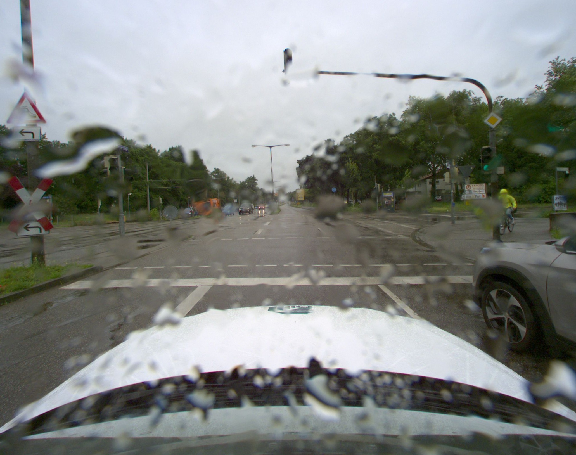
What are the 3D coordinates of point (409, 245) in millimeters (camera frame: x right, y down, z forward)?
(4318, 610, 9763)

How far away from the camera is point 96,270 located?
6659 millimetres

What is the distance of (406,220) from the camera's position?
18722mm

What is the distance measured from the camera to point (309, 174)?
5559 centimetres

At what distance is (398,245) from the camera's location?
979 centimetres

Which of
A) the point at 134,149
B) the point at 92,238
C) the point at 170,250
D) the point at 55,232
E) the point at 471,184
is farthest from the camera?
the point at 134,149

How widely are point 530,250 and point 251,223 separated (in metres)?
18.6

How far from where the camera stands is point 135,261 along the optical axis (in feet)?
25.3

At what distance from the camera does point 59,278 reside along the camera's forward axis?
244 inches

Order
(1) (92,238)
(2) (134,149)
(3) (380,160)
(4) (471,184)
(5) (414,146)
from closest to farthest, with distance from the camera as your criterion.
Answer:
(1) (92,238)
(4) (471,184)
(5) (414,146)
(3) (380,160)
(2) (134,149)

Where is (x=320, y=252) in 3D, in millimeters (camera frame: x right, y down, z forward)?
(1008, 742, 8428)

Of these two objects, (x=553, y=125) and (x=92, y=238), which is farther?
(x=553, y=125)

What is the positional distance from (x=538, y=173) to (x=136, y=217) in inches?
2274

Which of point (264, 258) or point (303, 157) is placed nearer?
point (264, 258)

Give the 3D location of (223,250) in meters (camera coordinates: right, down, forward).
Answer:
(-2.10, 0.73, 8.99)

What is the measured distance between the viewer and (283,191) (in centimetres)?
3953

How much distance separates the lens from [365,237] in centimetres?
1163

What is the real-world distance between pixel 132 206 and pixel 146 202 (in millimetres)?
4398

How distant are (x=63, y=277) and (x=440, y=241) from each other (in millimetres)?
11560

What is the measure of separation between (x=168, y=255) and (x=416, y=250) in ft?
25.7

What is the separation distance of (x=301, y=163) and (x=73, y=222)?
60.6 metres

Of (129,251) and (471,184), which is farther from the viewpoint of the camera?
(471,184)

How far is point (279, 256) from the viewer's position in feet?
25.2
